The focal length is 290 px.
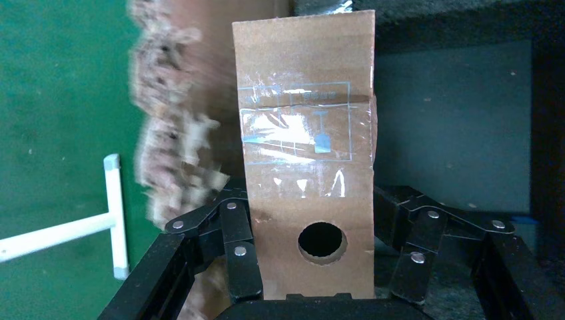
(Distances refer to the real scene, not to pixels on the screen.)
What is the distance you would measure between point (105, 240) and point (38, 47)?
28.4 cm

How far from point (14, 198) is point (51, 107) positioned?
158 mm

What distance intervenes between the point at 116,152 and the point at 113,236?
126mm

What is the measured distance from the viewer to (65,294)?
0.445 m

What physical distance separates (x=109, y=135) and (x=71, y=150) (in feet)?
0.201

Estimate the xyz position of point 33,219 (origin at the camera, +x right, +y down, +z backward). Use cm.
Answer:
(-37.8, 8.4, -43.5)

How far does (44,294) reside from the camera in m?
0.448

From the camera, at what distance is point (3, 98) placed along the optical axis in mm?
409

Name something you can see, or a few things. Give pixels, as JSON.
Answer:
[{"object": "taped cardboard box", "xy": [306, 167]}]

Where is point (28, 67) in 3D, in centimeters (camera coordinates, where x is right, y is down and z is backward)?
(-35.1, -13.3, -39.7)

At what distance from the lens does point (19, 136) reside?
41.5cm

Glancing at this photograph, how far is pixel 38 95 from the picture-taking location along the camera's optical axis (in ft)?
1.318

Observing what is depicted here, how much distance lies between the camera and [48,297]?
448 millimetres

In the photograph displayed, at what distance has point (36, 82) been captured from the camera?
399 millimetres

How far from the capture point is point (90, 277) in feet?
1.443
